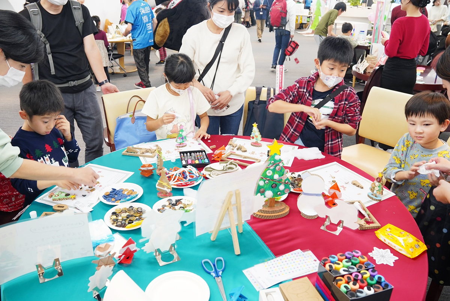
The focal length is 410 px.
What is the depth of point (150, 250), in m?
1.411
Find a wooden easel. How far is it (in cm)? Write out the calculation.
Pixel: (231, 218)
Edges: (231, 191), (234, 253)
Size in pixels = √((234 − 231)² + (253 − 191)²) = 62 px
Actual size ≈ 21.7 cm
Depth = focal length × actual size / size in pixels = 410 × 21.7 / 62 = 143.5 cm
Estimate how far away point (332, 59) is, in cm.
217.2
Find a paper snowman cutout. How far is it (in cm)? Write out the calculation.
Pixel: (311, 194)
Edges: (307, 215), (314, 174)
Size in pixels = √((314 − 307)² + (215 − 174)²) = 42 px
Actual size ≈ 15.9 cm
Depth = focal length × actual size / size in pixels = 410 × 15.9 / 42 = 155.2 cm
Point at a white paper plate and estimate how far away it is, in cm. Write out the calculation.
Pixel: (122, 206)
Edges: (105, 222), (150, 207)
Size in pixels = √((150 − 105)² + (222 − 207)²) = 47 px
Actual size ≈ 18.6 cm
Depth = focal length × actual size / size in pixels = 410 × 18.6 / 47 = 162.3 cm
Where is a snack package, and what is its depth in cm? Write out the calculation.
Pixel: (400, 240)
Edges: (377, 230), (422, 251)
Size in pixels = √((422 − 377)² + (251 − 230)²) = 50 px
Actual size ≈ 17.9 cm
Depth = focal length × actual size / size in pixels = 410 × 17.9 / 50 = 146.8 cm
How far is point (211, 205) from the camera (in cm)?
143.2
